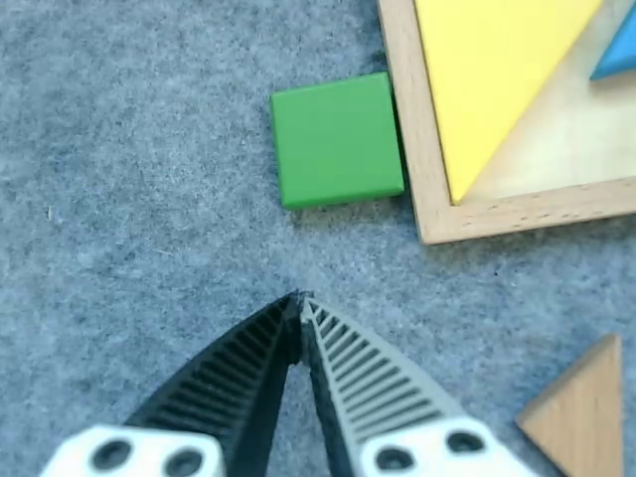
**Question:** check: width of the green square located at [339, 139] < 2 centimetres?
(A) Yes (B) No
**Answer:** B

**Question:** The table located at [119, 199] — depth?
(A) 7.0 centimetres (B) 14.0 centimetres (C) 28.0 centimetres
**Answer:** B

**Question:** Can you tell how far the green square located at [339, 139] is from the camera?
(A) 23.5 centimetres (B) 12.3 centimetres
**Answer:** B

